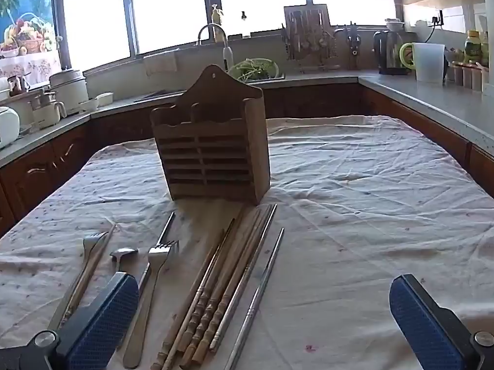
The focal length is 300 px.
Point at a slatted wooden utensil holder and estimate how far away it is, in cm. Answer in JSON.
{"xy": [211, 136], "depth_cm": 37.6}
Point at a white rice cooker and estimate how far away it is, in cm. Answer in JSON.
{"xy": [70, 87], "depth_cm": 156.2}
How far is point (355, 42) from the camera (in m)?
1.534
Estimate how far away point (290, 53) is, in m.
1.601
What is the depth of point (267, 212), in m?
0.376
